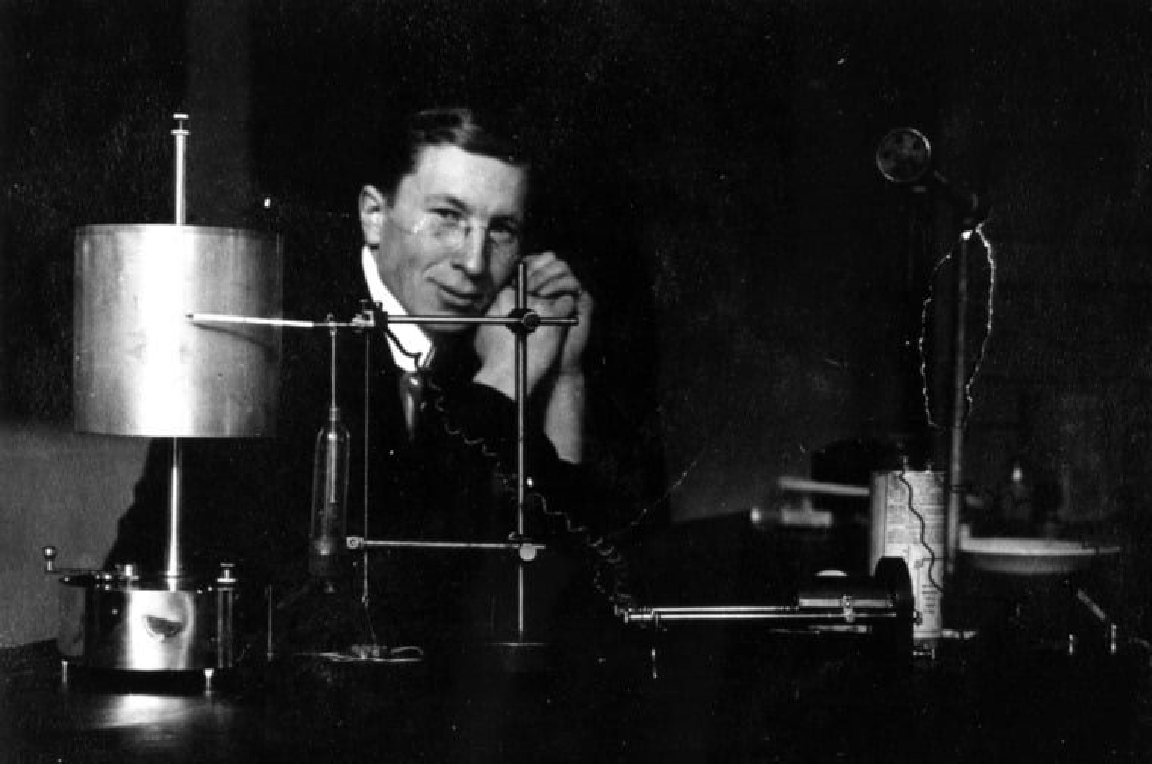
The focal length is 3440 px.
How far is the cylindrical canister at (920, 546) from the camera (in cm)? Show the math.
Edge pixels: (916, 470), (916, 639)
Actual size across the view ≈ 13.2 cm
Size in the image = 639 − 470 = 169 px
Distance = focal length × actual size ÷ size in the image = 3440 × 13.2 ÷ 169 = 268.7 cm
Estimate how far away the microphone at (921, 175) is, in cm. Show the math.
Edge pixels: (883, 135), (974, 227)
Actual size across the view ≈ 10.2 cm
Size in the image = √((974 − 883)² + (227 − 135)²) = 129 px
Distance = focal length × actual size ÷ size in the image = 3440 × 10.2 ÷ 129 = 272.0 cm
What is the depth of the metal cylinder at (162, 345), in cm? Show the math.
Edge pixels: (174, 224), (174, 437)
Actual size across the view ≈ 16.0 cm
Size in the image = 437 − 224 = 213 px
Distance = focal length × actual size ÷ size in the image = 3440 × 16.0 ÷ 213 = 258.4 cm
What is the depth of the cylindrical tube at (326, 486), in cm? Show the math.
Edge pixels: (336, 406), (325, 588)
Actual size across the view ≈ 13.7 cm
Size in the image = √((336 − 325)² + (588 − 406)²) = 182 px
Distance = focal length × actual size ÷ size in the image = 3440 × 13.7 ÷ 182 = 258.9 cm
